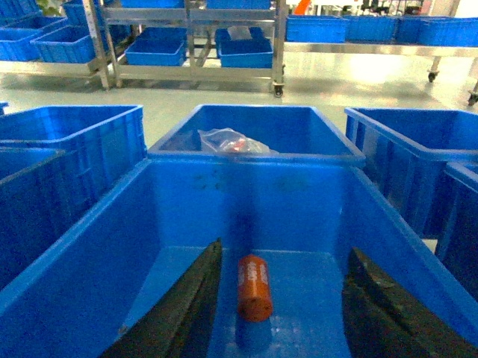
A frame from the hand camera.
Sliding the orange cap at (x=255, y=307) over to the blue container at (x=407, y=145) would move it in the image in this vertical direction: up.
To sit at the horizontal centre of the frame, the blue container at (x=407, y=145) should move left.
Looking at the image, the blue bin at (x=271, y=225) is positioned relative to the orange cap at (x=255, y=307) in this vertical direction: up.
The photo shows the blue bin at (x=271, y=225), relative to the blue container at (x=407, y=145), on the left.
